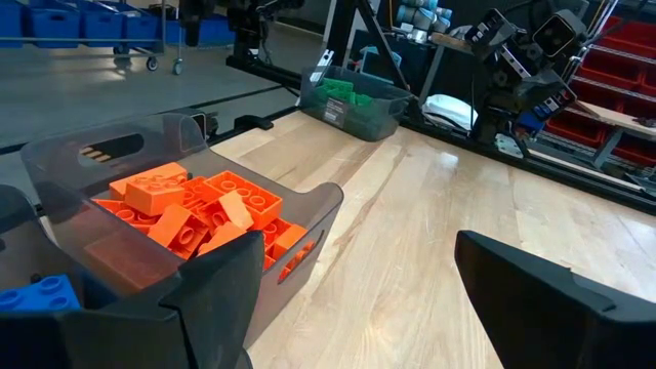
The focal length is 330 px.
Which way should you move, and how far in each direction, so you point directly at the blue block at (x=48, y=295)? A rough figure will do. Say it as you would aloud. left sixteen centimetres and down six centimetres
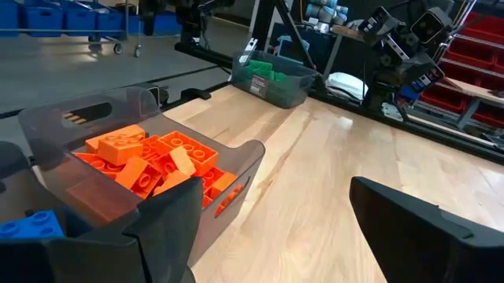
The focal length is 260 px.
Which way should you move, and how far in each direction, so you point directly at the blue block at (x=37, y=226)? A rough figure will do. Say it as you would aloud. left fifteen centimetres and down six centimetres
